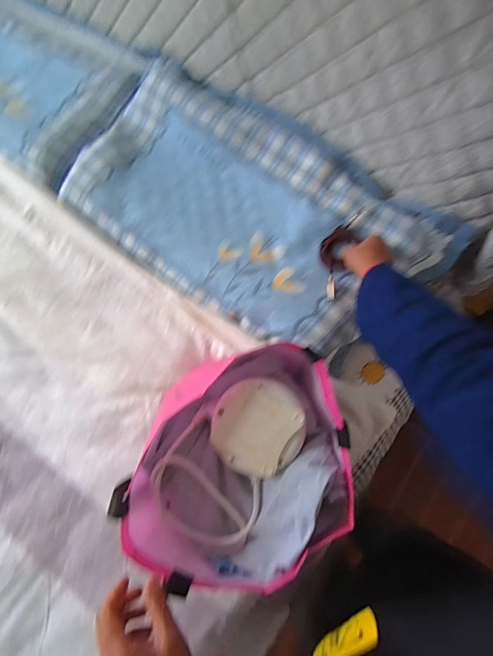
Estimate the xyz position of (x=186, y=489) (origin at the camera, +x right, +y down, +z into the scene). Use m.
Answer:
(-0.077, 0.209, 0.450)

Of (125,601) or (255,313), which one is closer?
(125,601)

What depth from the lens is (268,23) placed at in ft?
1.854

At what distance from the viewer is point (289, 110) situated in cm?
65.5

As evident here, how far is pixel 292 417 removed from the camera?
1.399 feet

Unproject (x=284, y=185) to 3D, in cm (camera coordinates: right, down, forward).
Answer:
(7.0, -26.0, 65.8)

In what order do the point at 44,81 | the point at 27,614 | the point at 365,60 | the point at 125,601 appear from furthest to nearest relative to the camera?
the point at 44,81
the point at 27,614
the point at 365,60
the point at 125,601

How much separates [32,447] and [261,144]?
2.264 feet

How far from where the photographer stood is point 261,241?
2.102 feet

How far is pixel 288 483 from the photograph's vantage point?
16.22 inches

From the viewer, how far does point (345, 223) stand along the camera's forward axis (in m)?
0.615

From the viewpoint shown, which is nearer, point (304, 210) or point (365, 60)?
point (365, 60)

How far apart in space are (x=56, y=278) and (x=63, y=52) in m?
0.482

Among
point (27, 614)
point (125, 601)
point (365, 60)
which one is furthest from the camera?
point (27, 614)

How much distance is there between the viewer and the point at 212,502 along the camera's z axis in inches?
17.53

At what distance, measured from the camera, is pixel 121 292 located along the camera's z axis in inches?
27.25

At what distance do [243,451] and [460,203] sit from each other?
20.67 inches

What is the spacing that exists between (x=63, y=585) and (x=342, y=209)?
797 millimetres

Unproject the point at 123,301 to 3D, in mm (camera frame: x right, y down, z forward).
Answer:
(-233, -49, 688)

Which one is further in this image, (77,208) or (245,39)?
(77,208)

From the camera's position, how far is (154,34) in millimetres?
700

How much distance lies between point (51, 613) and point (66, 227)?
685 millimetres

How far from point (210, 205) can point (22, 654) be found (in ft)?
2.717
